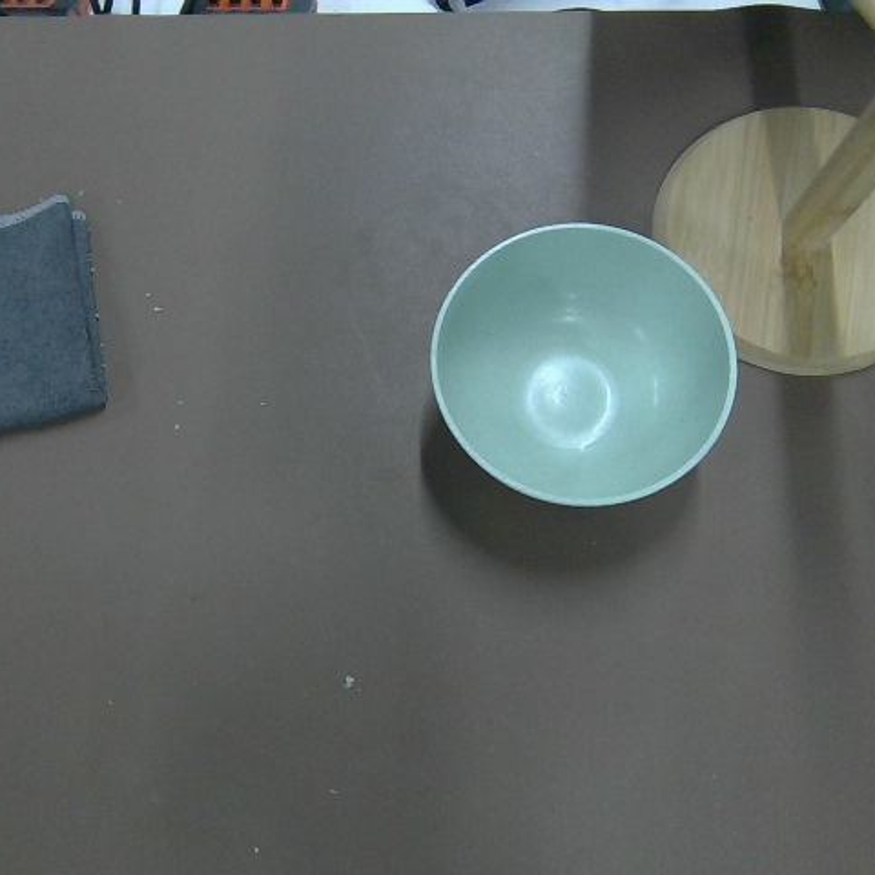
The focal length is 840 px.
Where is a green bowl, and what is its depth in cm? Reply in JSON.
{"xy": [584, 350], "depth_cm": 42.2}
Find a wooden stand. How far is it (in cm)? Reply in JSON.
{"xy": [806, 214], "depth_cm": 40.6}
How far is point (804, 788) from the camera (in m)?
0.372
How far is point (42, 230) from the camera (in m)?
0.458
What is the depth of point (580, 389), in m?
0.418
